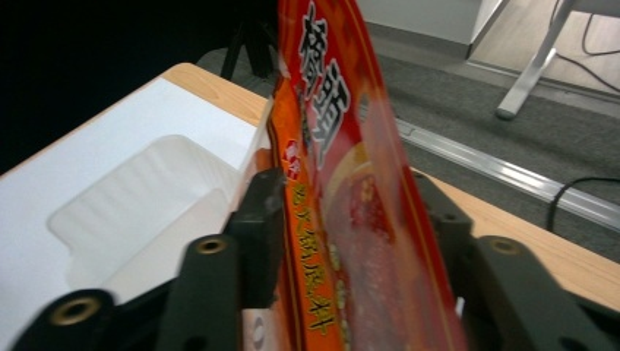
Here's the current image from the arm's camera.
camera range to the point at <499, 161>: 1.05 metres
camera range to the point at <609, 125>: 1.08 metres
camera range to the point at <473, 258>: 0.07 metres
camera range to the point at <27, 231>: 0.35 metres
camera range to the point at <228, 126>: 0.42 metres
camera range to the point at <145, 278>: 0.26 metres
